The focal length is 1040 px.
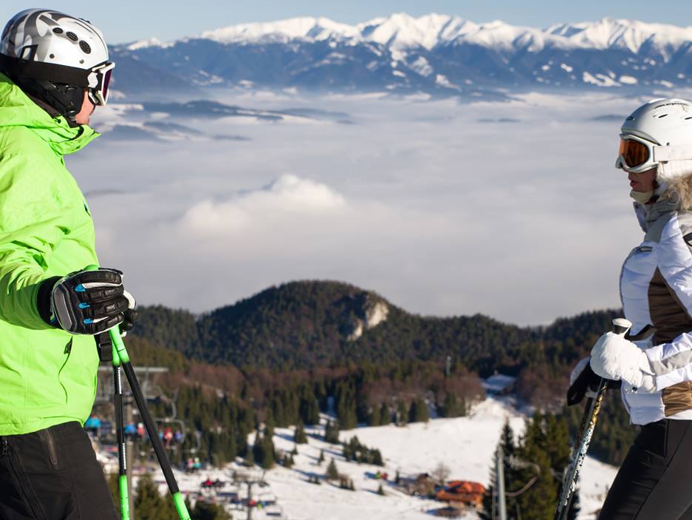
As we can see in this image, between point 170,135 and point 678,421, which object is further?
point 170,135

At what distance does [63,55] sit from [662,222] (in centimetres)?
186

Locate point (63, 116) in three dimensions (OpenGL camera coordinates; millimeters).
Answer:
(-793, 399, -2945)

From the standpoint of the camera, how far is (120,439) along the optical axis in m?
2.79

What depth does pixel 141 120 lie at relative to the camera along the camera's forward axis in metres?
31.1

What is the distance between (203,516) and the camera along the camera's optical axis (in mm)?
59695

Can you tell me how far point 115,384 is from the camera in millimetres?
2954

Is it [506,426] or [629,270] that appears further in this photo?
[506,426]

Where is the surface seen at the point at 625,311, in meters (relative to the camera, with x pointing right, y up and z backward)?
(0.90, -0.17, -3.36)

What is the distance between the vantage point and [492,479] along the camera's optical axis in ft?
147

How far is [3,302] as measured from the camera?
8.37ft

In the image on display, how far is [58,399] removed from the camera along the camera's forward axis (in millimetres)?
2779

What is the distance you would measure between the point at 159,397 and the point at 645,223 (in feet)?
56.6

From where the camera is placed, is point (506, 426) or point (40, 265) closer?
point (40, 265)

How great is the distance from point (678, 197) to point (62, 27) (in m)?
1.91

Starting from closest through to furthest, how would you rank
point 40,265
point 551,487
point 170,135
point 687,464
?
point 40,265
point 687,464
point 551,487
point 170,135

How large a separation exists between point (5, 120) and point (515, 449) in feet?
161

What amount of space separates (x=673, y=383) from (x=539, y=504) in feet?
149

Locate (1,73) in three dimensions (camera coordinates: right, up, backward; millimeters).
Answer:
(-971, 520, -2957)

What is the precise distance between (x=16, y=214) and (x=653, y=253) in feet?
6.25

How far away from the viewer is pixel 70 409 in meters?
2.80

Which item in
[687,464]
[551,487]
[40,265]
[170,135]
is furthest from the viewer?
[170,135]

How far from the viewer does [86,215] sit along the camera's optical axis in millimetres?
2921
